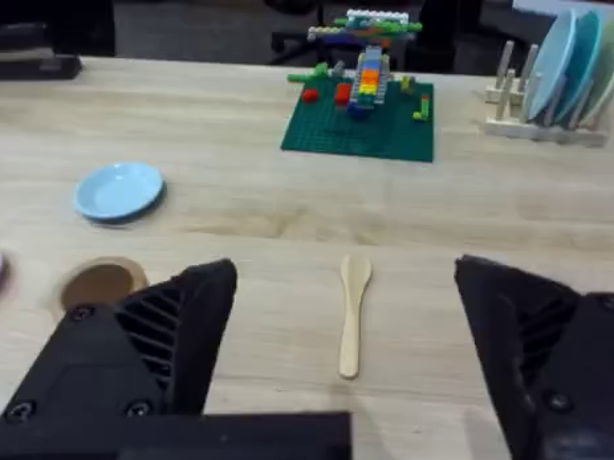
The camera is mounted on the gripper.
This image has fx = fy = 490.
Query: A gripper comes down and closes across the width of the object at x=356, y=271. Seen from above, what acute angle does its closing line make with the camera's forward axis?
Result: approx. 85 degrees
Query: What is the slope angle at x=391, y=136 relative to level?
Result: approx. 1 degree
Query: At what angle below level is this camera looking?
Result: approx. 45 degrees
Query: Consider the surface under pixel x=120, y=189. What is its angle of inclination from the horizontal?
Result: approx. 3 degrees
